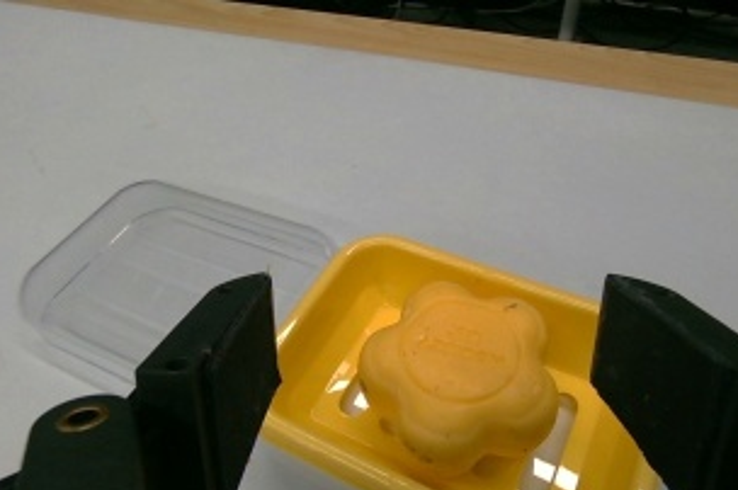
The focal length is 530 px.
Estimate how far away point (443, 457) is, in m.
0.152
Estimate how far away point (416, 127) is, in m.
0.316
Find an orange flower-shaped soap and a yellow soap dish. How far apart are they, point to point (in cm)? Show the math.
Orange flower-shaped soap: pixel (460, 372), depth ≈ 16.0 cm
Yellow soap dish: pixel (484, 483), depth ≈ 17.5 cm
Difference across the image ≈ 4.1 cm
Depth difference = 17.5 − 16.0 = 1.5 cm
Total distance = √(difference across the image² + depth difference²) = √(4.1² + 1.5²) = 4.4 cm
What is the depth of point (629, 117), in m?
0.306
